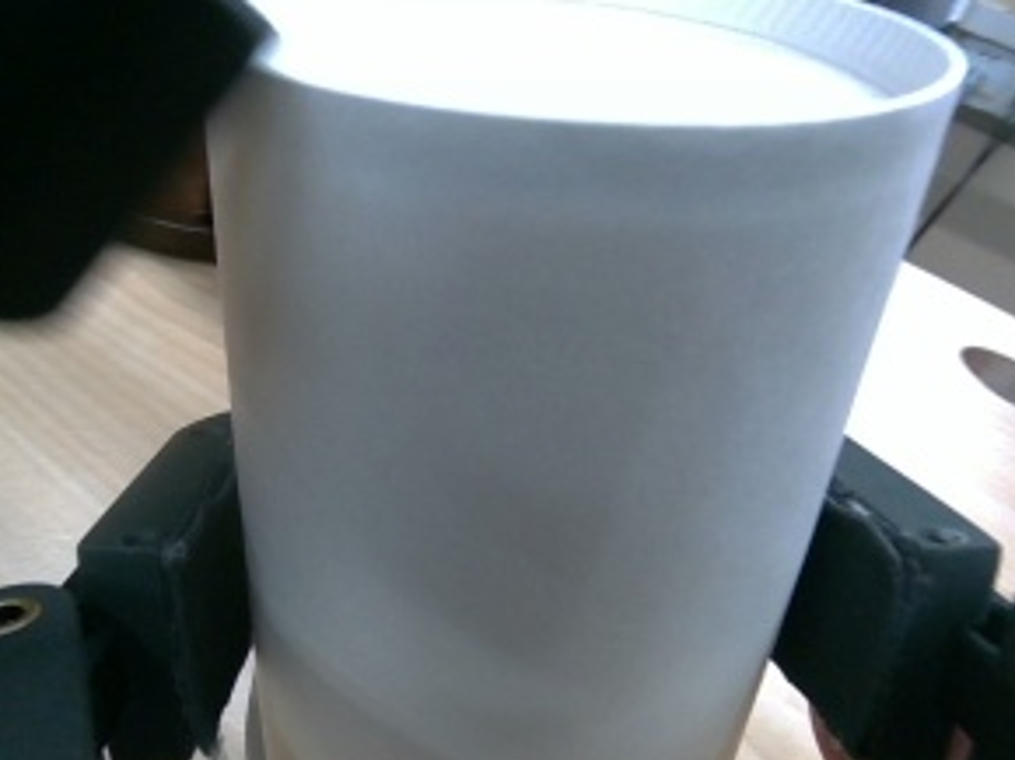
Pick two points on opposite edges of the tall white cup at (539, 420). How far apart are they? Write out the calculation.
Real span ≈ 5.1 cm
Opposite edges: (236, 420), (845, 420)
Apparent span = 845 − 236 = 609 px
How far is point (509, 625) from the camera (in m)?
0.060
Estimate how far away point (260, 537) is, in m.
0.071
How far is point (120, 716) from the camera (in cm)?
7.1
